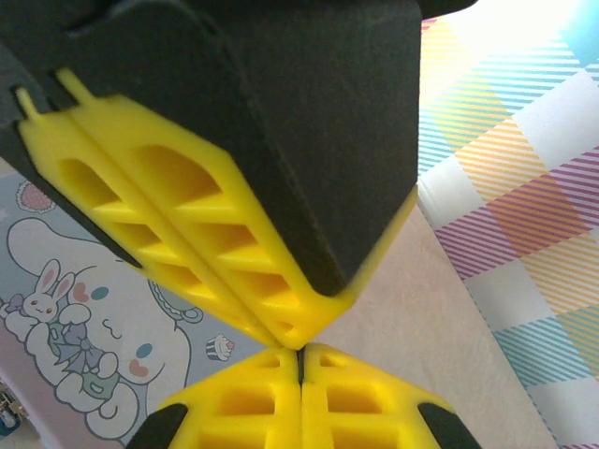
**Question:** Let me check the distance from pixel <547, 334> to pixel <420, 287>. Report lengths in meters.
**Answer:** 0.205

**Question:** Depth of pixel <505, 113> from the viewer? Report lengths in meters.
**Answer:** 0.490

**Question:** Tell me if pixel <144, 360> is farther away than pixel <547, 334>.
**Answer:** nope

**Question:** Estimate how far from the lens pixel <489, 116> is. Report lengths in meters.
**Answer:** 0.504

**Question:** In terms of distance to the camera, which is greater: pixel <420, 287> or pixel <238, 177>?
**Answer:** pixel <420, 287>

